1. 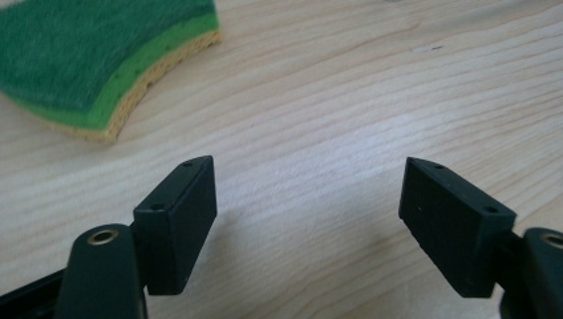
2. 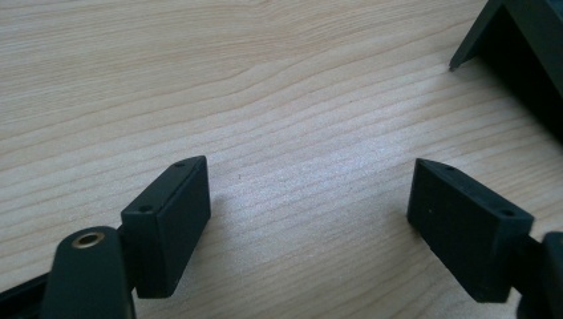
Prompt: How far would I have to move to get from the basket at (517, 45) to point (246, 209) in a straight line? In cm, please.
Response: approximately 16.2cm

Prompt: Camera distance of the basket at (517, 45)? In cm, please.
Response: approximately 14.9cm

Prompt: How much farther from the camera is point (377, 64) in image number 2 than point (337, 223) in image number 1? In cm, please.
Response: 2.8cm

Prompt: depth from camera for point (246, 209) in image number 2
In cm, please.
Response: approximately 10.6cm

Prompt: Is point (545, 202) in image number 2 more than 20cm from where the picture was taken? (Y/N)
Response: N

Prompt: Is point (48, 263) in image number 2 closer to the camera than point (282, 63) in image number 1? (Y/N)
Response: Y

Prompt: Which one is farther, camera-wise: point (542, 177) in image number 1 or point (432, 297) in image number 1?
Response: point (542, 177) in image number 1

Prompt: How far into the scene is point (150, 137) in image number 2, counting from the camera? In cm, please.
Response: approximately 12.0cm

